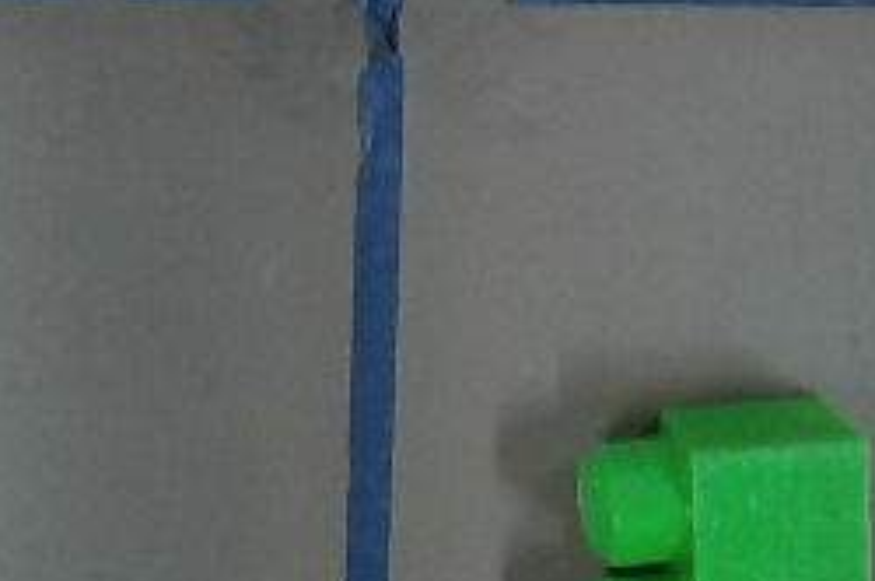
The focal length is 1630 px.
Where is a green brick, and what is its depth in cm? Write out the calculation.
Location: (768, 558)
Opposite edges: (600, 569), (873, 555)
Size in the image = √((873 − 600)² + (569 − 555)²) = 273 px
Real size ≈ 6.2 cm
Depth = focal length × real size ÷ size in the image = 1630 × 6.2 ÷ 273 = 37.0 cm
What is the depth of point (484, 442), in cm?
37.1
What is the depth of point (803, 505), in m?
0.339
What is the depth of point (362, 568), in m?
0.378
